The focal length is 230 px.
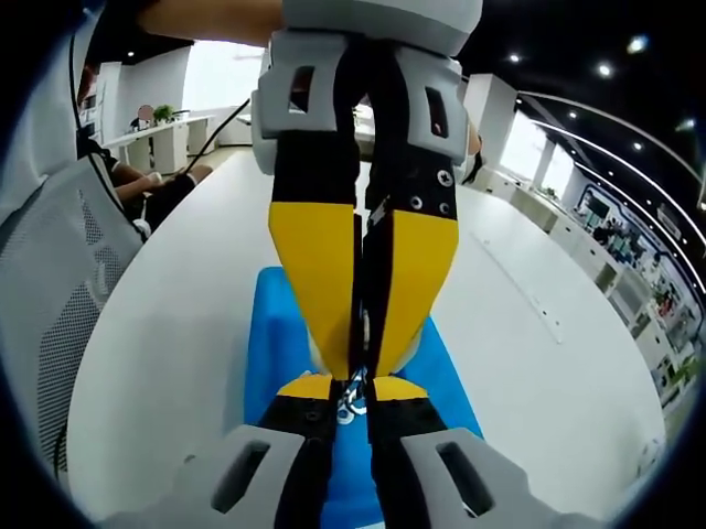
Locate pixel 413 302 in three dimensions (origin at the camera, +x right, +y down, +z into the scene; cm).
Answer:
(1.6, 0.9, 6.2)

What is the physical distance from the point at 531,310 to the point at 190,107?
5.238 metres

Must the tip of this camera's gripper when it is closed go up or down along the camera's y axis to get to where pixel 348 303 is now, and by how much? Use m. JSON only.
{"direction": "up", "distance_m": 0.053}

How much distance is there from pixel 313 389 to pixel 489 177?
401.0 centimetres

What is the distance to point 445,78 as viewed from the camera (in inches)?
2.69

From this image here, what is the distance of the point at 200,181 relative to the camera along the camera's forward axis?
69.8 centimetres

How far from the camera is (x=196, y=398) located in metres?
0.118

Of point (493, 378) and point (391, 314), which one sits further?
point (493, 378)

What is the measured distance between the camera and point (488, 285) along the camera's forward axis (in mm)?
307

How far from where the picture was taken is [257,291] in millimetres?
148

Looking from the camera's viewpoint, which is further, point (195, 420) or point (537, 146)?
point (537, 146)

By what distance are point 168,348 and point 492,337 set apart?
32.4 cm

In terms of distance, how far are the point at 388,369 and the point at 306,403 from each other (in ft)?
0.119

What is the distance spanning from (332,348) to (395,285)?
2.4 centimetres

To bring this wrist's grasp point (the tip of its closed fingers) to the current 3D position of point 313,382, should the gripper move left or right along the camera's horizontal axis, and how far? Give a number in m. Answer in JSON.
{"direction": "left", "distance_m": 0.022}

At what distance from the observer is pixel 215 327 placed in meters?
0.169

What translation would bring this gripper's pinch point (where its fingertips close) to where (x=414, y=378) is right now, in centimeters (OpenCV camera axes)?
(4.2, 2.2, 3.7)

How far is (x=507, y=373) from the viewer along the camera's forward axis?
0.190m

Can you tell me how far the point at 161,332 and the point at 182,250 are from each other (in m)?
0.122

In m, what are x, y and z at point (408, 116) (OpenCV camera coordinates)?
(0.018, -0.051, 0.064)

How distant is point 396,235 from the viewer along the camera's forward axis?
6.0 cm

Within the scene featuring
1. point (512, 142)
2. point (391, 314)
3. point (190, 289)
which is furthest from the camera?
point (512, 142)

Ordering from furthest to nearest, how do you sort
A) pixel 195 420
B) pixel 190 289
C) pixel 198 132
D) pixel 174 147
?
1. pixel 198 132
2. pixel 174 147
3. pixel 190 289
4. pixel 195 420

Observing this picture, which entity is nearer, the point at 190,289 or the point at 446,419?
the point at 446,419

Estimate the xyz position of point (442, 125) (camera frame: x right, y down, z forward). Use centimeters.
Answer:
(3.1, -5.1, 6.7)

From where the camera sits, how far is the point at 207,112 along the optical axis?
9.650 ft

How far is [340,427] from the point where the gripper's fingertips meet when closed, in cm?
4.6
